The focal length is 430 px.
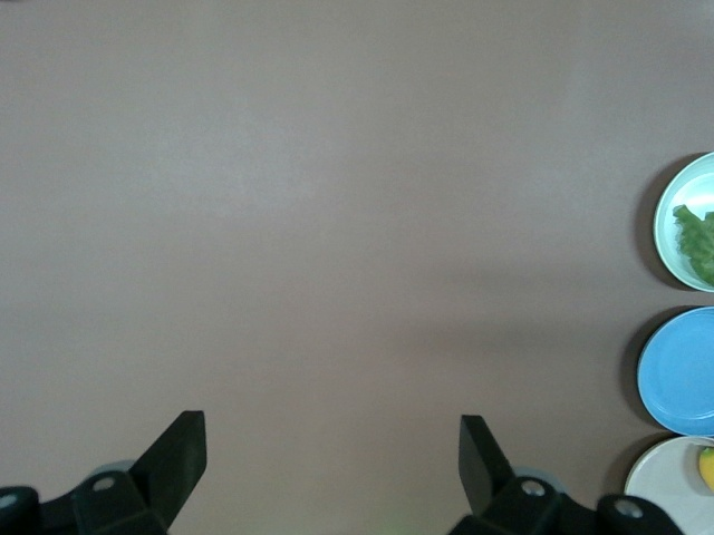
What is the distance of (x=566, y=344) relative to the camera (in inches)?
25.08

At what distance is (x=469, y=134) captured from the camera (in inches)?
23.52

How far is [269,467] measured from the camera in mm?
668

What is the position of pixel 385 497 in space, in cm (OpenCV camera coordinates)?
(3.9, 35.3, 67.2)

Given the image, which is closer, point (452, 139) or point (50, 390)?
point (452, 139)

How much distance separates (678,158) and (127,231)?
78.8 cm

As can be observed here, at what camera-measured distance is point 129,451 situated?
2.189ft

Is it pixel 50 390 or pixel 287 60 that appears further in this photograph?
pixel 50 390

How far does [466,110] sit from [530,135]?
95 millimetres

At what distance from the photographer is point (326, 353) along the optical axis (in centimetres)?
64.2

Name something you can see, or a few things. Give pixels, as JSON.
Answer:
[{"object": "lettuce", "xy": [700, 240]}]

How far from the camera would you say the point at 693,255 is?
60.6 cm

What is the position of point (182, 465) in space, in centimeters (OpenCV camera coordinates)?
(-5.5, 5.9, 13.1)

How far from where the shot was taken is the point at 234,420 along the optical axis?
0.659 meters

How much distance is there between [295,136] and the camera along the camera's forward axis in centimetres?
60.1

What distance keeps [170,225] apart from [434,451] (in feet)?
1.703

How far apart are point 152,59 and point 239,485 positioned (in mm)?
639

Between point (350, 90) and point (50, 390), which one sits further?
point (50, 390)
